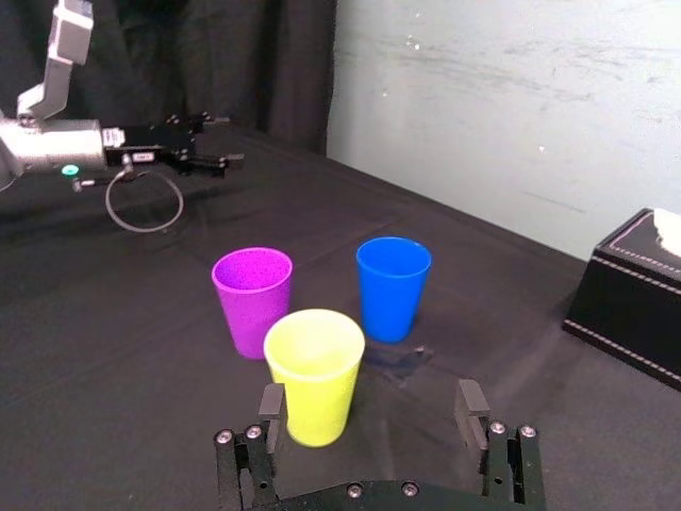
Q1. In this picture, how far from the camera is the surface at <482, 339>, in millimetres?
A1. Estimated at 397 mm.

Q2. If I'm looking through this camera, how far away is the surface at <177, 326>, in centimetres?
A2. 40.1 cm or so.

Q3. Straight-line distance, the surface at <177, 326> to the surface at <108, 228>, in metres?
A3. I get 0.242 m.

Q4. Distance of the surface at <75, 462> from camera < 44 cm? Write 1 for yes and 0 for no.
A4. 1

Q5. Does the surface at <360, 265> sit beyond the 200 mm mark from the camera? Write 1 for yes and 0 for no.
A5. 1

